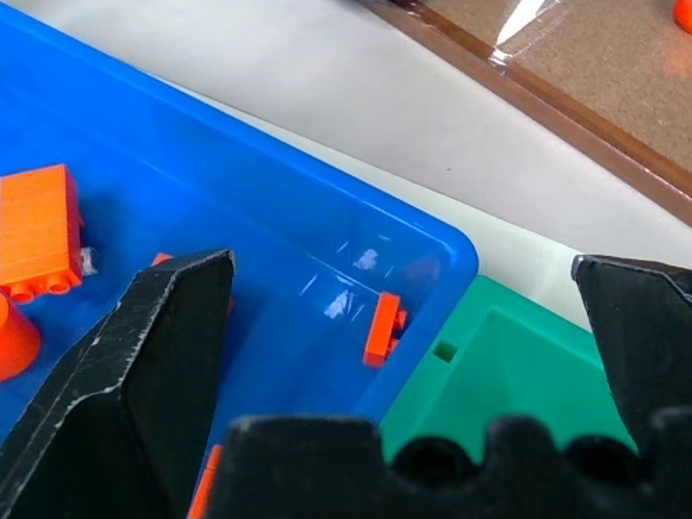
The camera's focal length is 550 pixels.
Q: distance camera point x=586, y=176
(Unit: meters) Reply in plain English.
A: Roughly 0.295 meters from the viewpoint.
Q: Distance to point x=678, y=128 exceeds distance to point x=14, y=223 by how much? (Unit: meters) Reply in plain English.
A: Around 0.069 meters, I think.
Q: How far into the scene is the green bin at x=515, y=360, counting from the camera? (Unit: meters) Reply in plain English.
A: It's 0.173 meters away.
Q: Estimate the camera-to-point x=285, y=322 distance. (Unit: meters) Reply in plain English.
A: Approximately 0.234 meters.
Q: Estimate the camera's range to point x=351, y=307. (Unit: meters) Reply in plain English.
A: Estimated at 0.237 meters.
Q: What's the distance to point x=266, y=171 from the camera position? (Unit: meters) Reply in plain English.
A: It's roughly 0.225 meters from the lens.
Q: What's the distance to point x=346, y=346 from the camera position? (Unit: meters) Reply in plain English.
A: It's roughly 0.226 meters from the lens.
